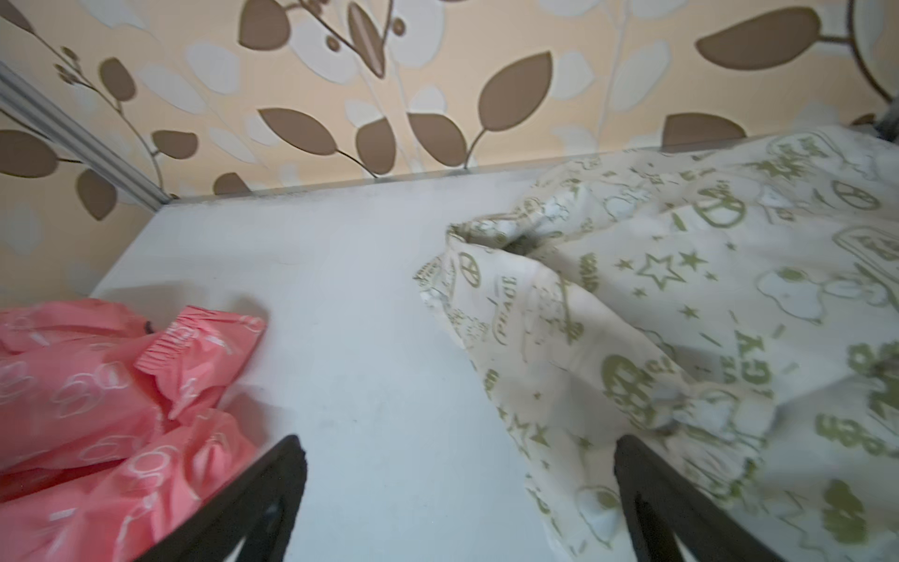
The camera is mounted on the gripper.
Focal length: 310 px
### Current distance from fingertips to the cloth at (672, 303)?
156 millimetres

